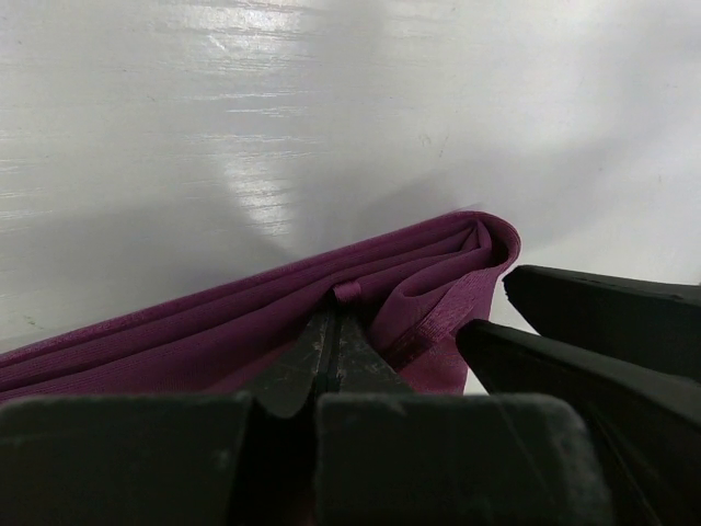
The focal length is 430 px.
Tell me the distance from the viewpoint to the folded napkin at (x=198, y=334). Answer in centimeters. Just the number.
12.1
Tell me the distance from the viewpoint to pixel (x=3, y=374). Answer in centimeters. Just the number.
10.4
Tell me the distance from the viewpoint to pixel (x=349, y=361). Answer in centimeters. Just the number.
9.6
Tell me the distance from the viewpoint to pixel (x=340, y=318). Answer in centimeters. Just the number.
13.3
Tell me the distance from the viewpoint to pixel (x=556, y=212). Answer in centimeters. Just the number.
19.7
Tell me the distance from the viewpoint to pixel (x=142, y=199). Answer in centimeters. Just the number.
10.4
